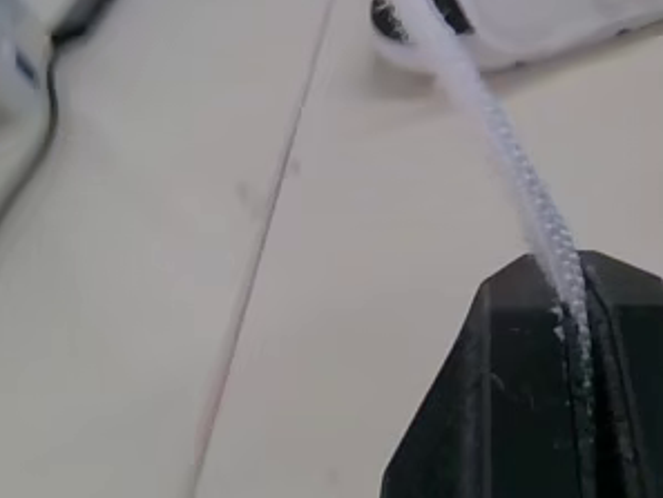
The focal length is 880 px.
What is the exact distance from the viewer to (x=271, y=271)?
1.036 ft

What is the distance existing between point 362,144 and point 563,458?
0.951 feet

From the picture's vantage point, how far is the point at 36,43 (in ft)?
1.803

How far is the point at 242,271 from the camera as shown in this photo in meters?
0.324

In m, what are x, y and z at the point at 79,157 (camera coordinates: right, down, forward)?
(-0.121, -0.046, 0.455)

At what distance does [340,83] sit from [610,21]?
12.7cm

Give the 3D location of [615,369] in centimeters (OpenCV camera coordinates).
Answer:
(2.3, 1.0, 6.9)

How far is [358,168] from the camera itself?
1.103 feet

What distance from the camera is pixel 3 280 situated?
0.400 m

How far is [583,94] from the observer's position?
301 mm

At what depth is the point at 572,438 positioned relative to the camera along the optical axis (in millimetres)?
63

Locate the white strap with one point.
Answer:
(436, 59)

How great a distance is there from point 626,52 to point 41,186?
11.33 inches

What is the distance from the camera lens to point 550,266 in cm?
8.1
